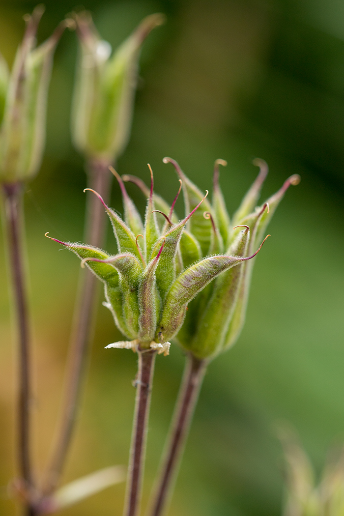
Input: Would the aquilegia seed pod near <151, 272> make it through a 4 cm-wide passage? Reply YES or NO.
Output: YES
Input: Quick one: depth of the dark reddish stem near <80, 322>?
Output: Somewhere near 14.2 cm.
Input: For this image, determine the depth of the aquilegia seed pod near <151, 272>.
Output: It's roughly 9.3 cm from the lens.
